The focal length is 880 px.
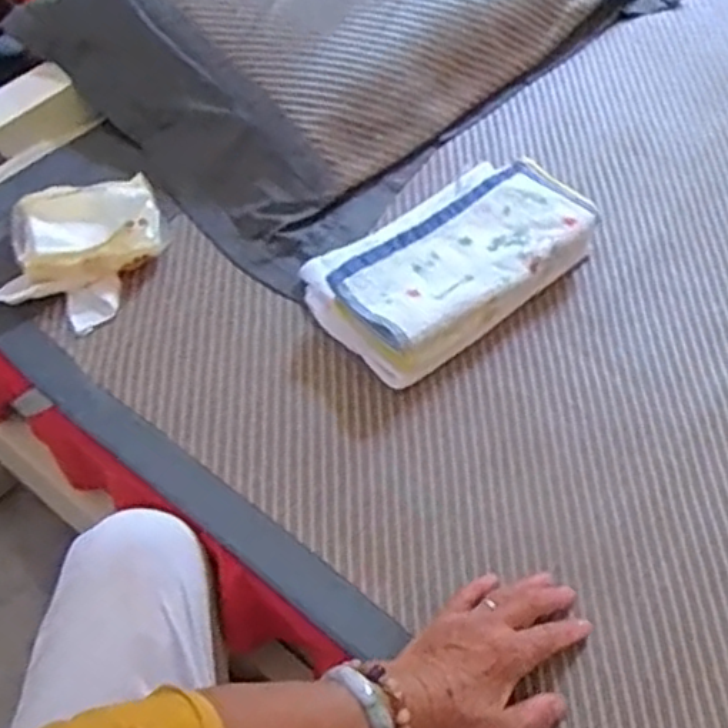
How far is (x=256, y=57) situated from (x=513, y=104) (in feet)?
0.966

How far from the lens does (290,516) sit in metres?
0.690

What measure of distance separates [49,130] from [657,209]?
64.6cm

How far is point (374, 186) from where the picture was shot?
2.950 ft

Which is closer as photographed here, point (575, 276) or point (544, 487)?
point (544, 487)

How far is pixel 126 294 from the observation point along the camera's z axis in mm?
823

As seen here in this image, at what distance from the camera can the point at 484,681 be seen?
564 millimetres

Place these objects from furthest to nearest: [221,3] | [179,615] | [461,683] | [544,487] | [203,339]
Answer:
[221,3] > [203,339] > [544,487] > [179,615] > [461,683]

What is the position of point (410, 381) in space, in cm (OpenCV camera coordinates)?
(4.0, 1.5, 75.3)

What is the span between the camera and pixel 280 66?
89.6 centimetres

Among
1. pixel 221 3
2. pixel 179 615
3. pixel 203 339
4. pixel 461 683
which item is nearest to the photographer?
pixel 461 683

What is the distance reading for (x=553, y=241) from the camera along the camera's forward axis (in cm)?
79.4

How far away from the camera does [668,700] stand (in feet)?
1.978

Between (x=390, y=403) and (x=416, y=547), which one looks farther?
(x=390, y=403)

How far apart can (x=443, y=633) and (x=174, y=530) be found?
0.694ft

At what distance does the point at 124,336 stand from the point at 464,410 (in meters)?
0.311

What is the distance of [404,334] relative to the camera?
0.726m

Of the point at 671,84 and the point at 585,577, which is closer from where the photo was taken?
the point at 585,577

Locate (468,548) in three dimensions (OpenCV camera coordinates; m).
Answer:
(0.080, 0.142, 0.674)

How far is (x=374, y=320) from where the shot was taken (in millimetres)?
743

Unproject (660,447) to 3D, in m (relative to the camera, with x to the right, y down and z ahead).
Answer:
(0.246, 0.069, 0.727)

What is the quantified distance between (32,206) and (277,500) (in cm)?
37.0

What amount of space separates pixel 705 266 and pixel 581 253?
0.413 feet
